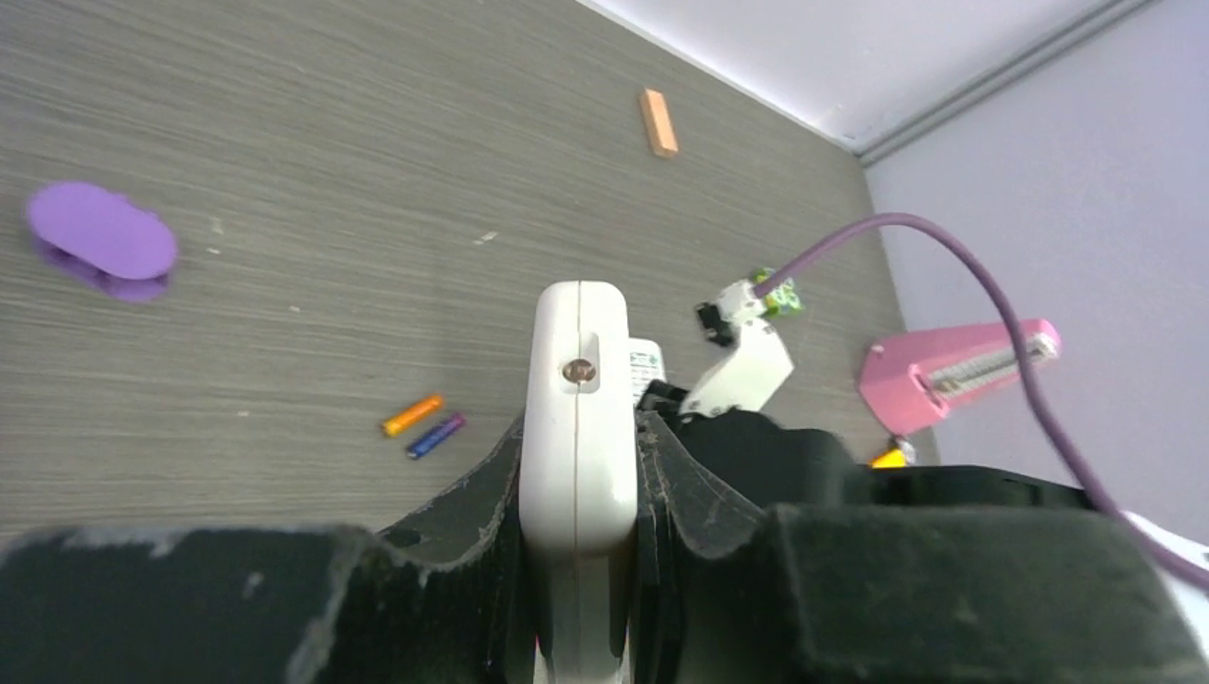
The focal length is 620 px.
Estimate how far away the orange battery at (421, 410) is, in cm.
40.4
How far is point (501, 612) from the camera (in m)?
0.08
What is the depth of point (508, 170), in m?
0.53
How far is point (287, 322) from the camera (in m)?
0.38
